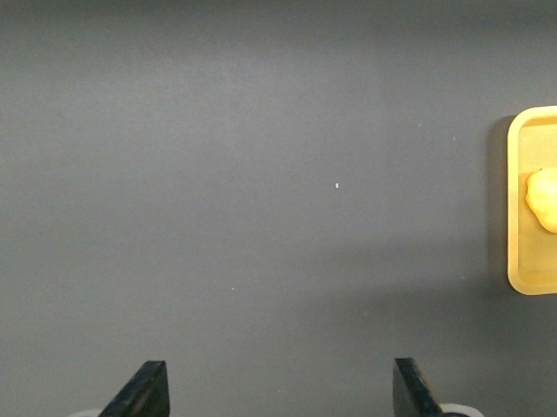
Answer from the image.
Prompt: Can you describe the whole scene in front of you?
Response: A plain grey surface with a few tiny pale specks fills most of the view. At the right edge, a yellow tray with rounded corners is partly cut off, with a smooth, rounded yellow object inside it. Two dark gripper fingers poke in along the bottom edge.

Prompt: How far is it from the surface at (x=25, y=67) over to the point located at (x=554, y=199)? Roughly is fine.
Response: roughly 74 cm

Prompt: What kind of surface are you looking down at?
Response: A plain, flat grey surface

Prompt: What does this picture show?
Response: It shows a mostly bare grey surface with part of a yellow tray holding a yellow object at the right edge, and the dark tips of your gripper at the bottom.

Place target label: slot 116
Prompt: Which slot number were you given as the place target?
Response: Slot 116

